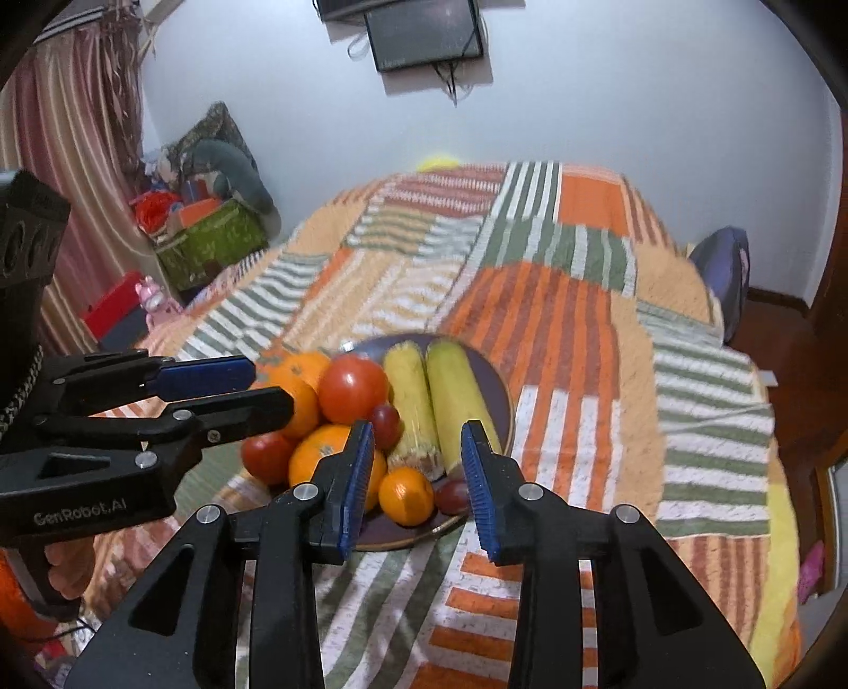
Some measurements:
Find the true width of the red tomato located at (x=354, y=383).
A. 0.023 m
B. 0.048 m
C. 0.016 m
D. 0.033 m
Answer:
B
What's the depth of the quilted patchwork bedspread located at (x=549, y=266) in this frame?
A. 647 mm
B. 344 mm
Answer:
B
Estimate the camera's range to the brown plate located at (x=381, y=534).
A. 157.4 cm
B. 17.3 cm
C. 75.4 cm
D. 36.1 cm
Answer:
B
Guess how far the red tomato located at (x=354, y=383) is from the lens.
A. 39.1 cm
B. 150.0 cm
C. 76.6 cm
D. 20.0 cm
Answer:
D
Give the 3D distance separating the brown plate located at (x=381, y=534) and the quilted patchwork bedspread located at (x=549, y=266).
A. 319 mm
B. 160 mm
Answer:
A
